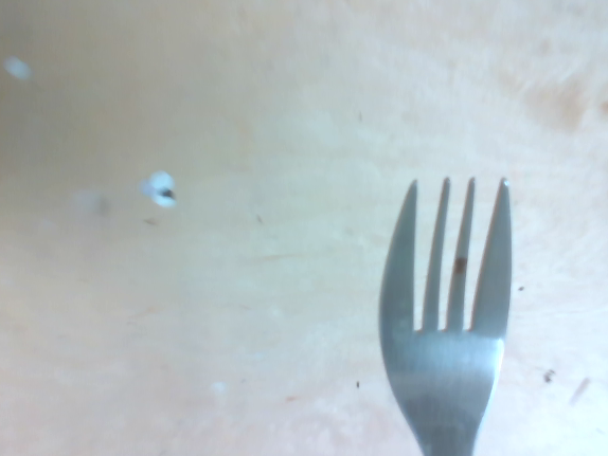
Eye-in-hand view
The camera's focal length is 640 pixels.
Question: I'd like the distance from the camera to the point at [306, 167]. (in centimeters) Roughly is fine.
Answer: 29cm

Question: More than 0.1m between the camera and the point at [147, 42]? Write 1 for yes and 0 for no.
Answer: 1

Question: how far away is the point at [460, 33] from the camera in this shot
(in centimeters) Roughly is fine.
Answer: 30cm

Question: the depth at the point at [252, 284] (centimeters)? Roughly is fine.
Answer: 29cm

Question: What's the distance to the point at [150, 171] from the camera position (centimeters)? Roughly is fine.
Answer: 29cm

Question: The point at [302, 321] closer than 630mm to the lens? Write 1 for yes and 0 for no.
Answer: 1

